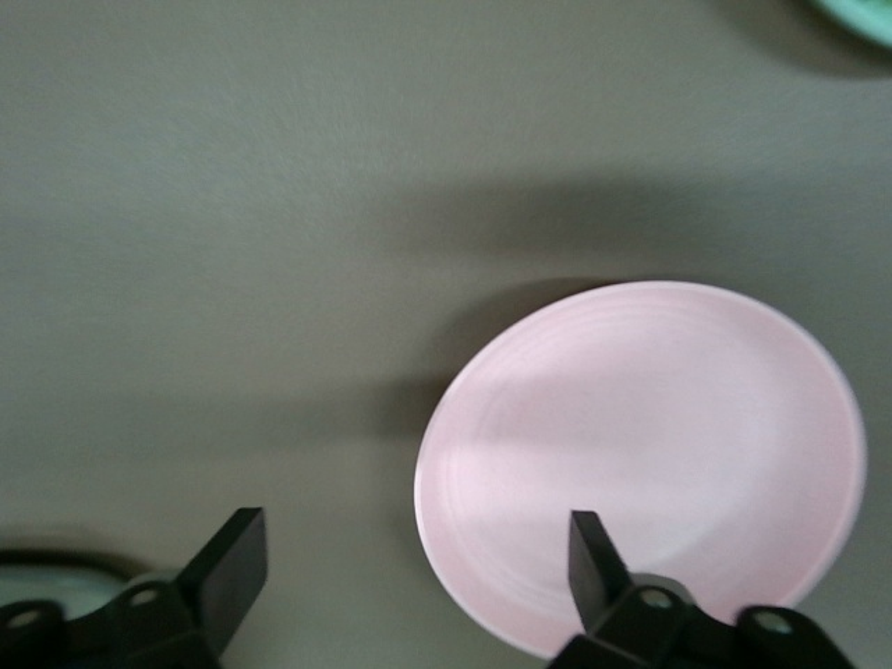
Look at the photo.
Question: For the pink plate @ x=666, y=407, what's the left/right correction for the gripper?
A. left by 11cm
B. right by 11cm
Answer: B

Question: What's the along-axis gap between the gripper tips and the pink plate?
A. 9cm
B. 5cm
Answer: A

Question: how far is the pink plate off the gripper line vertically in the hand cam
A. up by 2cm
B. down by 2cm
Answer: A

